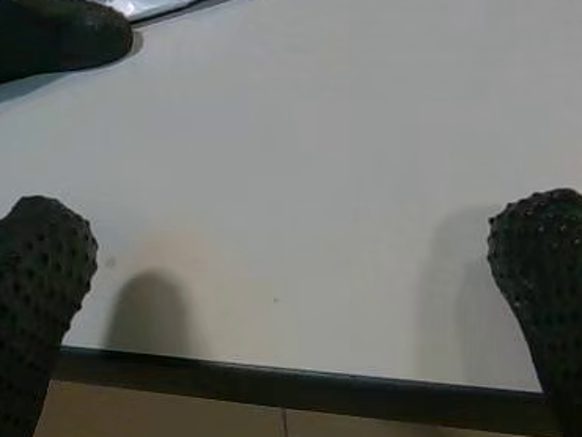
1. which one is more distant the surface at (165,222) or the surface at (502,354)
The surface at (165,222)
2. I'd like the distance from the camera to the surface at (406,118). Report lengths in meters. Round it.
0.14 m
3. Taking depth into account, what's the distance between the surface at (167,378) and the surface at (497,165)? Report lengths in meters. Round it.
0.07 m
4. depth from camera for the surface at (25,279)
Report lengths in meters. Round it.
0.07 m
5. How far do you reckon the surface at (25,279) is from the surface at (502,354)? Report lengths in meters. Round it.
0.07 m
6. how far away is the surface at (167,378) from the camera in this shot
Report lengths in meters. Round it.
0.12 m
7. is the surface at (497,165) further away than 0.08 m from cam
Yep
